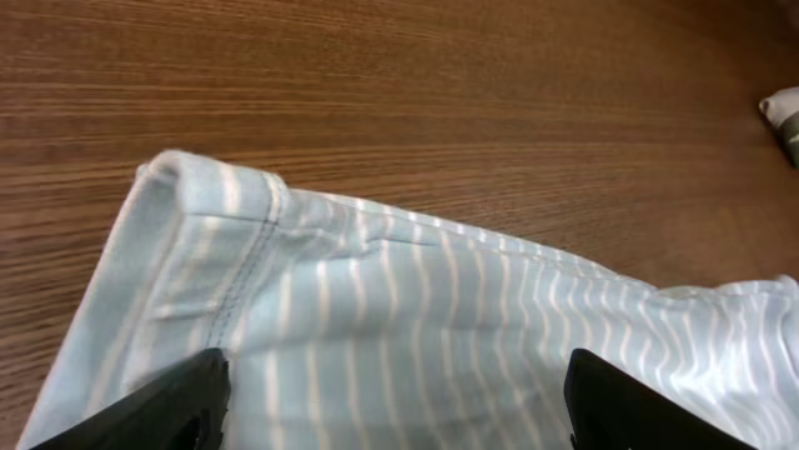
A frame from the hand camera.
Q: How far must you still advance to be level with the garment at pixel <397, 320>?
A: 0.028 m.
